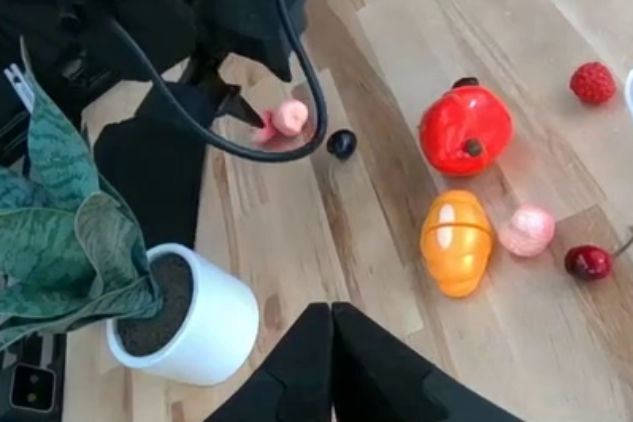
Which is the shorter object by length in real life, the red fruit at <595, 86> or the red tomato at <468, 121>? red fruit
Taking the white pot at <203, 354> as the reference point, is the cherry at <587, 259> to the right or to the left in the picture? right
Which way must the red fruit at <595, 86> move to reach the red tomato at <468, 121>, left or right? left
Compared with the red fruit at <595, 86>, is the white pot at <203, 354> down or up in the picture? down
On screen, must the cherry move down or up to reach the red fruit at <595, 86>? up
